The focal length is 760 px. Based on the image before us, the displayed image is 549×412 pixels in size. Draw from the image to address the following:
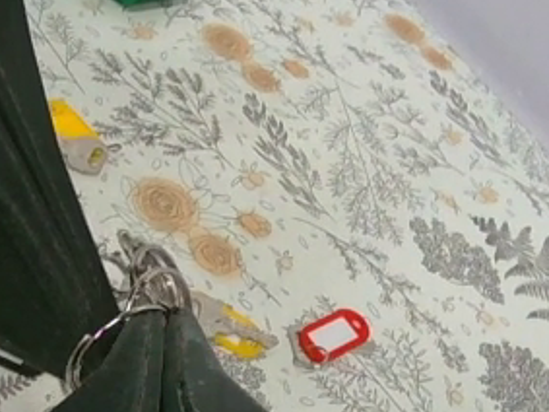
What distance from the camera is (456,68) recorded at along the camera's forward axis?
0.686 metres

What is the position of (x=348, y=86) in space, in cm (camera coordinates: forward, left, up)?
(59.1, -5.4, 9.0)

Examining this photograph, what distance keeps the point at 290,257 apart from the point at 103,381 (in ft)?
1.118

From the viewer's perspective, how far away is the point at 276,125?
518 mm

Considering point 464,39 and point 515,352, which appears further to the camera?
point 464,39

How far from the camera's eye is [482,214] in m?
0.553

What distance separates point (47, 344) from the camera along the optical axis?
0.463 ft

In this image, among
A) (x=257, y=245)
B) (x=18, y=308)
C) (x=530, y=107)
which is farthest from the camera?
(x=530, y=107)

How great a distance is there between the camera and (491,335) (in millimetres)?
474

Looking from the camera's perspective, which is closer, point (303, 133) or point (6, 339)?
point (6, 339)

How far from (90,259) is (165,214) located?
276 mm

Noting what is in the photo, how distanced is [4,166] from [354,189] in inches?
15.51

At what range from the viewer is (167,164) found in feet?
1.464

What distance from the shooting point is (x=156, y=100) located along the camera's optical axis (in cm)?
48.0

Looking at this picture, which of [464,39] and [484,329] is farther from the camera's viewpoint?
[464,39]

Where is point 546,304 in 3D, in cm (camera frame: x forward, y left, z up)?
(51.7, -17.4, -6.4)

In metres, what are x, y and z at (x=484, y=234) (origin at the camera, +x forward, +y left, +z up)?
(0.538, -0.140, -0.020)

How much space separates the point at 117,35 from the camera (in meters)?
0.508

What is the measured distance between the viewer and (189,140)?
46.8 centimetres

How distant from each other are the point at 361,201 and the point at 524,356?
13.5cm

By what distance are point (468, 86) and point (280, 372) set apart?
0.379 metres

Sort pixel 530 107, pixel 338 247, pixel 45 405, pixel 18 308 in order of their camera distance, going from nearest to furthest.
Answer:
1. pixel 18 308
2. pixel 45 405
3. pixel 338 247
4. pixel 530 107
